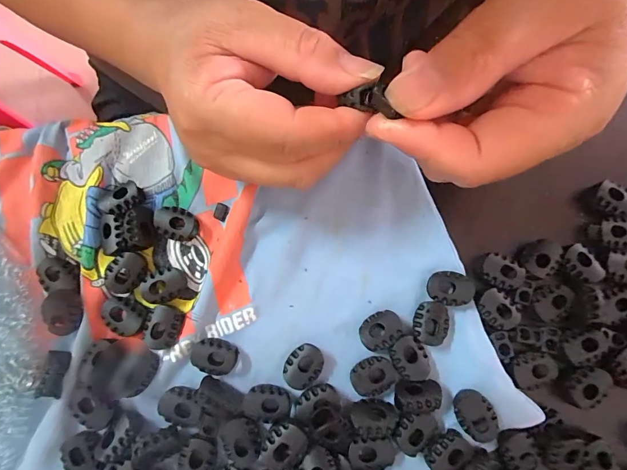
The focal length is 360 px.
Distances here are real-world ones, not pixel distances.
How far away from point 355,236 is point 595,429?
14.8 centimetres

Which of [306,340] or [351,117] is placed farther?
[306,340]

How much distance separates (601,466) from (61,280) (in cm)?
28.0

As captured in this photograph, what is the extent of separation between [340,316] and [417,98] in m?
0.112

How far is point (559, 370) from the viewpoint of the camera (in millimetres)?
178

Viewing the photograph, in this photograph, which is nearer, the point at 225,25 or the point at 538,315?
the point at 225,25

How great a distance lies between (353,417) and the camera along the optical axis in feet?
0.563

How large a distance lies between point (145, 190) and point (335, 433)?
0.524 feet

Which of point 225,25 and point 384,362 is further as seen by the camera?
point 384,362

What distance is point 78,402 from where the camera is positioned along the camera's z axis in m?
0.167

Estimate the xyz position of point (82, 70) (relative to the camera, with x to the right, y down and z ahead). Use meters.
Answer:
(-0.655, -0.465, 0.991)

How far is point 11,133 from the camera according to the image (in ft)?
0.643

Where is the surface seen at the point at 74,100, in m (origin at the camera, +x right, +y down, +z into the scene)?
(-0.695, -0.391, 1.013)

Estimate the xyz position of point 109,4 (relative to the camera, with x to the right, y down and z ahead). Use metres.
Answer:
(-0.103, -0.116, 0.177)

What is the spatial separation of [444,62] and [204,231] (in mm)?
137

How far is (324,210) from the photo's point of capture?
0.639 ft

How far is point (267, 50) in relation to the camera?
0.141 metres

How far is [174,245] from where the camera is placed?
18.9 centimetres

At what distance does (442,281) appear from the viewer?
185 millimetres

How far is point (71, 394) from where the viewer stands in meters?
0.167

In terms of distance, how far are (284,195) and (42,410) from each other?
0.161 m

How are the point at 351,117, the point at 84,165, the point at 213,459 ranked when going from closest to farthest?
the point at 351,117 → the point at 213,459 → the point at 84,165

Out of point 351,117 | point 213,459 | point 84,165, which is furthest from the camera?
point 84,165
